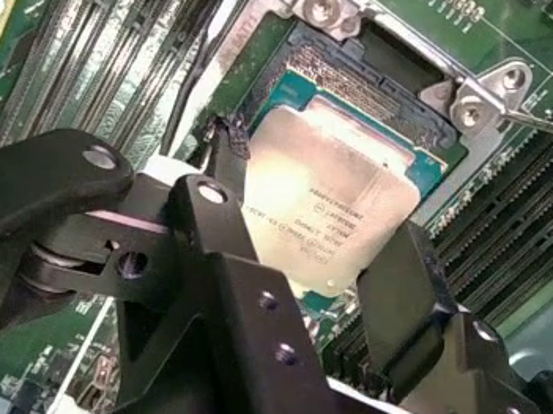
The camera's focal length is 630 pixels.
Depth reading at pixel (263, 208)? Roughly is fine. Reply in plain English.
Along the camera's viewing axis, pixel (263, 208) is 15 cm out.
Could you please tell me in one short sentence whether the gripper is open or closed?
The gripper's fingers are apart, with a processor between them.
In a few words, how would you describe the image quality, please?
Brightly lit, slightly soft and grainy.
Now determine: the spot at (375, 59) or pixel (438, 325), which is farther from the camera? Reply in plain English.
Of the spot at (375, 59) and pixel (438, 325), the one farther from the camera is the spot at (375, 59).
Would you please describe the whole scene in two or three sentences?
A black robotic gripper reaches over a green circuit board, with its fingers on either side of a processor that has a silvery metal lid. Behind the processor is a socket area with a metal frame and screws. Rows of long, dark slots run along both sides of it.
